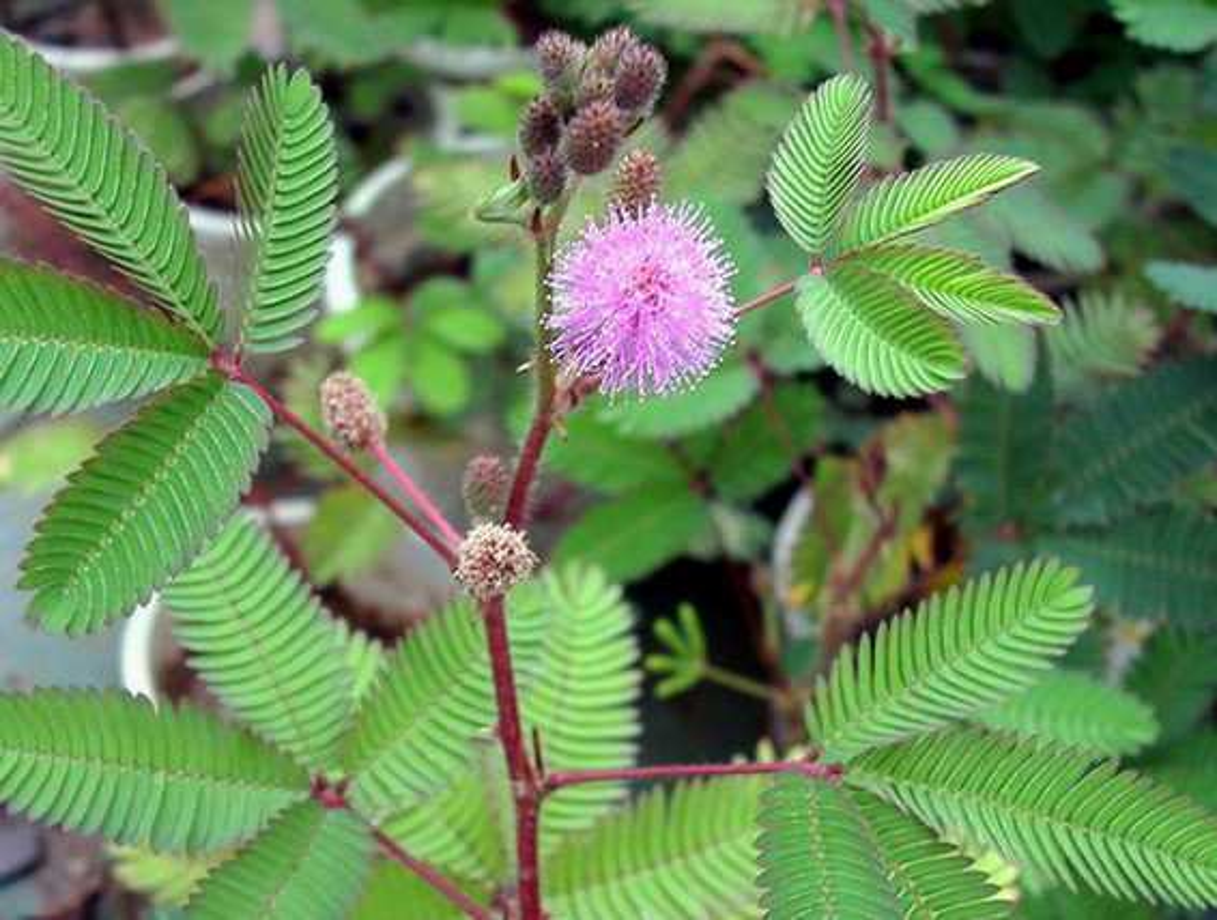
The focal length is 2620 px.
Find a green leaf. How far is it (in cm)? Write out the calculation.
Pixel: (284, 207)
Edges: (280, 349), (289, 72)
Size in pixels = sqrt((289 - 280)^2 + (349 - 72)^2) = 277 px
True size ≈ 3.0 cm
Depth = focal length * true size / size in pixels = 2620 * 3.0 / 277 = 28.4 cm
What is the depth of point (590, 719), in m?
0.367
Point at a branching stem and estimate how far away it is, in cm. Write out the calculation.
Pixel: (340, 461)
Edges: (218, 360), (454, 559)
Size in pixels = sqrt((454 - 218)^2 + (559 - 360)^2) = 309 px
True size ≈ 3.5 cm
Depth = focal length * true size / size in pixels = 2620 * 3.5 / 309 = 29.7 cm
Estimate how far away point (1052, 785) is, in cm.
29.1
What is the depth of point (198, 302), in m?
0.280
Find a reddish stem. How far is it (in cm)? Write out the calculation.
Pixel: (691, 772)
Edges: (545, 779), (839, 766)
Size in pixels = sqrt((839 - 545)^2 + (779 - 766)^2) = 294 px
True size ≈ 3.4 cm
Depth = focal length * true size / size in pixels = 2620 * 3.4 / 294 = 30.3 cm
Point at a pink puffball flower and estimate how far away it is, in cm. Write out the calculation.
Pixel: (643, 299)
Edges: (583, 375), (706, 220)
Size in pixels = sqrt((706 - 583)^2 + (375 - 220)^2) = 198 px
True size ≈ 2.1 cm
Depth = focal length * true size / size in pixels = 2620 * 2.1 / 198 = 27.8 cm
